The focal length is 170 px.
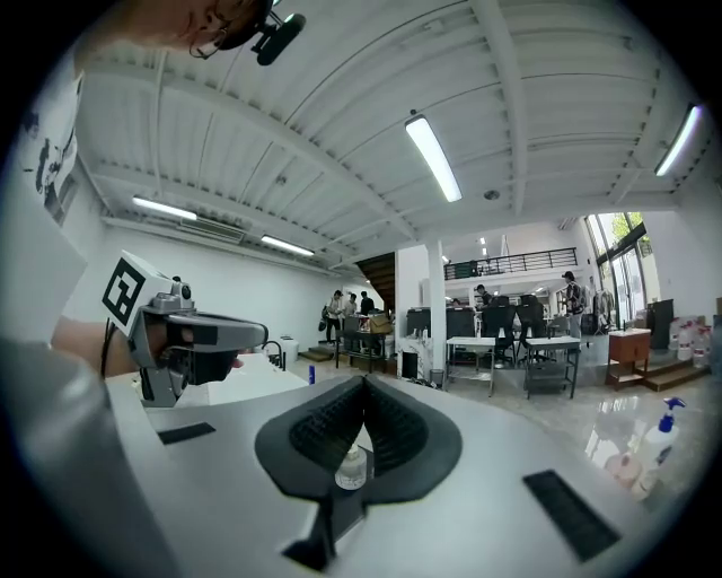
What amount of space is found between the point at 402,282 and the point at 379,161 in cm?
262.0

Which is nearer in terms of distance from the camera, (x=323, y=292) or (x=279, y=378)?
(x=279, y=378)

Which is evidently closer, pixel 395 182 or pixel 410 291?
pixel 395 182

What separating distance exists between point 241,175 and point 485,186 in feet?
11.82

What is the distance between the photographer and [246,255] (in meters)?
4.16

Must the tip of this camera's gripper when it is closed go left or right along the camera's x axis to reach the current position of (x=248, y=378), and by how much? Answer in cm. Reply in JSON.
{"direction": "left", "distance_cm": 106.2}

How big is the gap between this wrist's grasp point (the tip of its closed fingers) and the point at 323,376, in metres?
3.78

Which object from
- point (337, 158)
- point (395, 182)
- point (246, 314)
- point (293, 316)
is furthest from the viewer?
point (293, 316)

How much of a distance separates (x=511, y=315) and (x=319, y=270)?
5073mm

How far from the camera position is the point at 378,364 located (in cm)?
373.8

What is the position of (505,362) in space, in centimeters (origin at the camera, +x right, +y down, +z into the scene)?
(257.3, 130.5, 240.8)

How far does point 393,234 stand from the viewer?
12.327 feet

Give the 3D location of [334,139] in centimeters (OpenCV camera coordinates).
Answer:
(-32.3, -169.9, 153.2)

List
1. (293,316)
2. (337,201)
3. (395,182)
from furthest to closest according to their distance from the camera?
1. (293,316)
2. (337,201)
3. (395,182)

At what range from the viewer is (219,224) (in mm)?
2803

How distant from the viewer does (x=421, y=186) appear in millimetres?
2246

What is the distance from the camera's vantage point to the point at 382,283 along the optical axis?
16.823ft

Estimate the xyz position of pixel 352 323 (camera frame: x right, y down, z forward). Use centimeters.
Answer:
(-28.1, 86.3, 441.9)

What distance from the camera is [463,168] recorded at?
5.873 ft

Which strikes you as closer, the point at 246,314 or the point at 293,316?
the point at 246,314

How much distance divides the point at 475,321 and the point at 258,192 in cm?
433.4

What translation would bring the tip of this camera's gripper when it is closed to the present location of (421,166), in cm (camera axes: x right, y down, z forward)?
(76.5, -167.3, 176.9)

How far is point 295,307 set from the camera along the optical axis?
5119 millimetres

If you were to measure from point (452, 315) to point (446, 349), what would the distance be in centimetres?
65.5

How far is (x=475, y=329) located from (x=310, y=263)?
483.4 cm

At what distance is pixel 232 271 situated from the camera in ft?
12.77

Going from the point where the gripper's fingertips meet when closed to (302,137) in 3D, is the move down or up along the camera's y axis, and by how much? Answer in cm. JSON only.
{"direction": "up", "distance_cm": 176.2}
